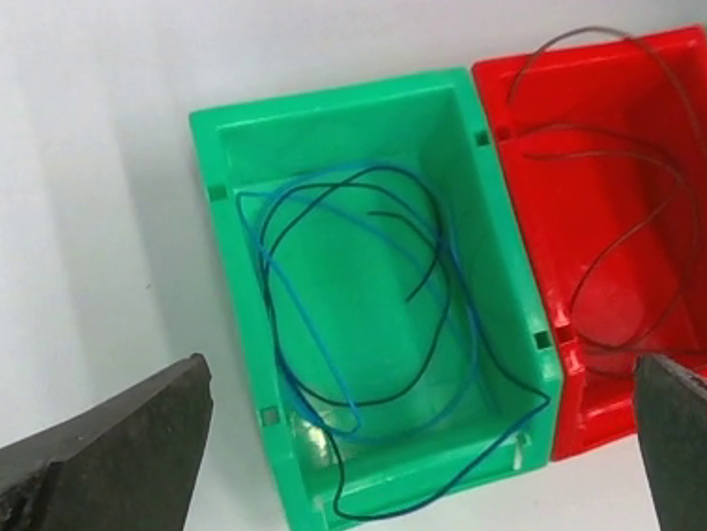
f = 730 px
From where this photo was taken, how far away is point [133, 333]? The camera depth at point [133, 333] is 35.0 centimeters.
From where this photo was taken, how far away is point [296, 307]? The camera depth at point [296, 307] is 35.8 centimeters.
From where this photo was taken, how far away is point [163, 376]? The camera depth at point [163, 376] is 13.3 centimeters.
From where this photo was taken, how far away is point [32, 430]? The camera depth at point [32, 430] is 33.7 centimeters.
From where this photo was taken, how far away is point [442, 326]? The camera depth at point [442, 326] is 36.2 centimeters.
